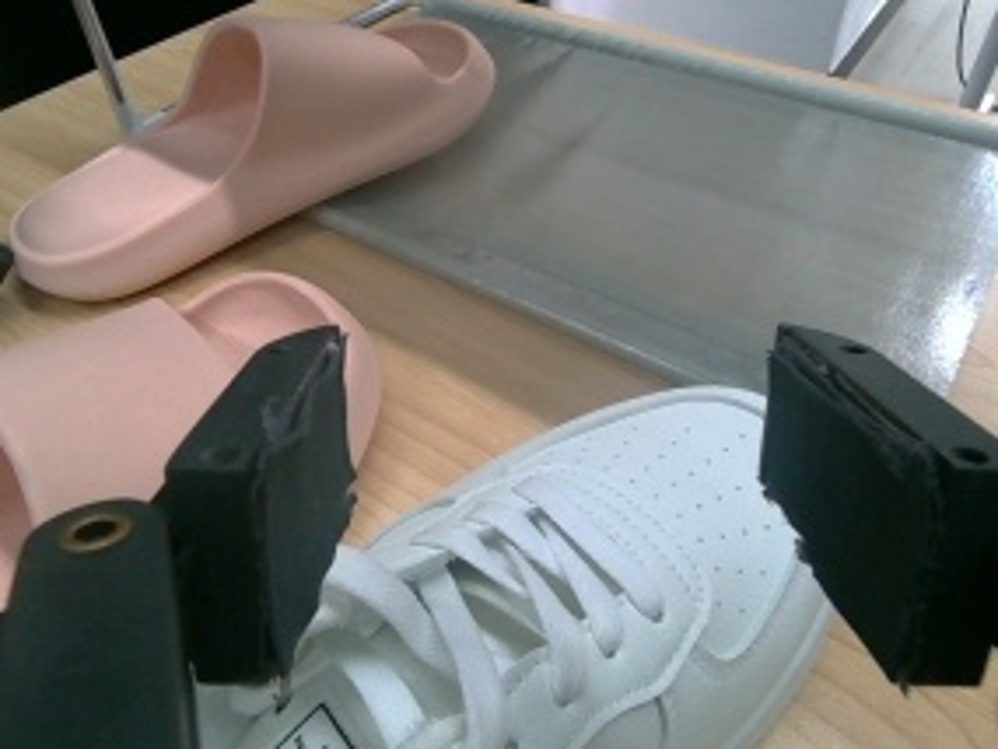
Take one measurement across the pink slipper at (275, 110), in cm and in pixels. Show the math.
Actual span ≈ 25.2 cm
Edge pixels: (10, 236), (456, 25)
Span in pixels = √((456 − 10)² + (236 − 25)²) = 493 px
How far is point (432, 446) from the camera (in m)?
0.29
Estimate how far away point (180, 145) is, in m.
0.40
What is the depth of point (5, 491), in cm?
26.8
